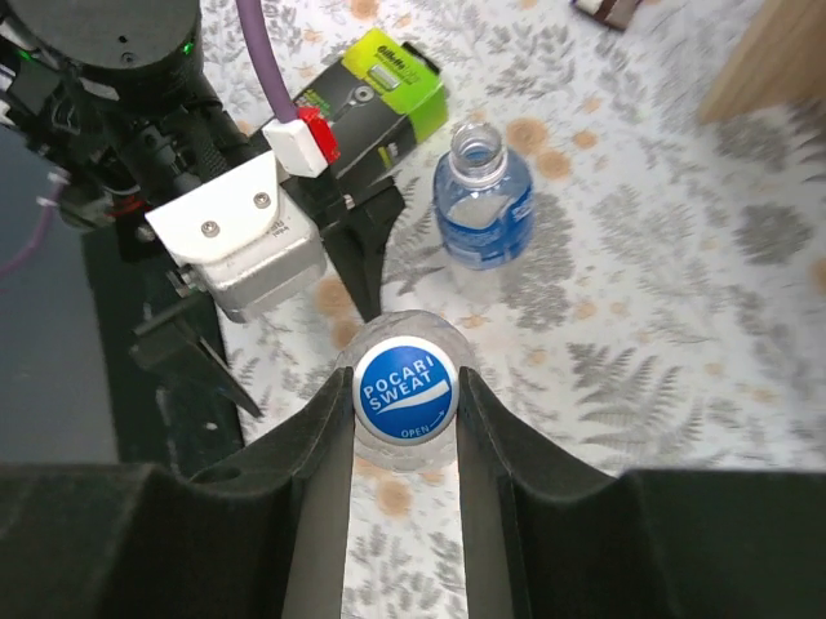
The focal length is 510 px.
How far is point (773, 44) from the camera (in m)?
0.37
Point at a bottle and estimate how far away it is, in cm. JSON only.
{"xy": [483, 186], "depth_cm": 27.6}
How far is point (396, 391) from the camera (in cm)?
12.7
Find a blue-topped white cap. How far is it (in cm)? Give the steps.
Pixel: (405, 379)
Endpoints: (405, 335), (405, 444)
Size in the image = 444 - 335 = 109 px
Physical size ≈ 2.8 cm
Distance from the camera = focal length · physical size / size in the image = 510 · 2.8 / 109 = 13.1 cm
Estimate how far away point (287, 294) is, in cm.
18.4
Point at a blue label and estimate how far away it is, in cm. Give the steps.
Pixel: (478, 248)
Endpoints: (444, 243), (533, 222)
Size in the image = √((533 - 444)² + (243 - 222)²) = 91 px
Physical size ≈ 6.0 cm
Distance from the camera = focal length · physical size / size in the image = 510 · 6.0 / 91 = 33.6 cm
